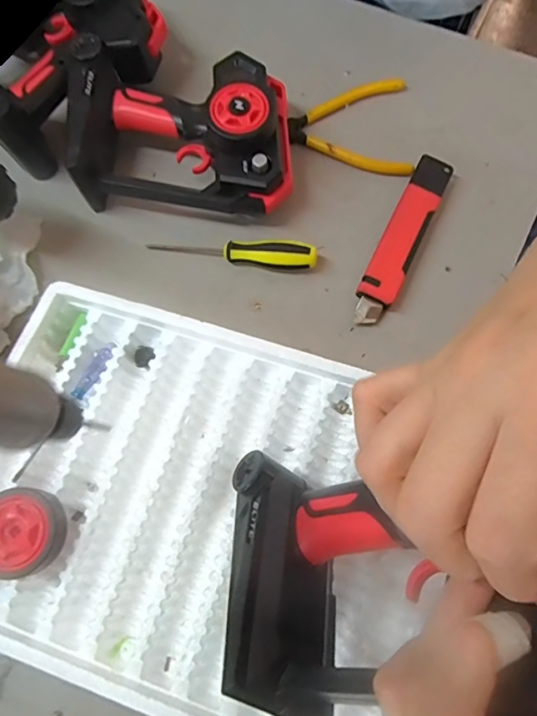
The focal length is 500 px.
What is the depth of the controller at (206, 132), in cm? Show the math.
Opposite edges: (66, 123), (287, 123)
Real size across the line of sight ≈ 19.9 cm
Size in the image = 287 - 66 = 221 px
Depth = focal length * real size / size in the image = 500 * 19.9 / 221 = 45.0 cm
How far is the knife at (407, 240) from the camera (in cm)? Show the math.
Opposite edges: (439, 160), (361, 325)
Real size across the line of sight ≈ 16.0 cm
Size in the image = sqrt((439 - 361)^2 + (325 - 160)^2) = 183 px
Depth = focal length * real size / size in the image = 500 * 16.0 / 183 = 43.7 cm
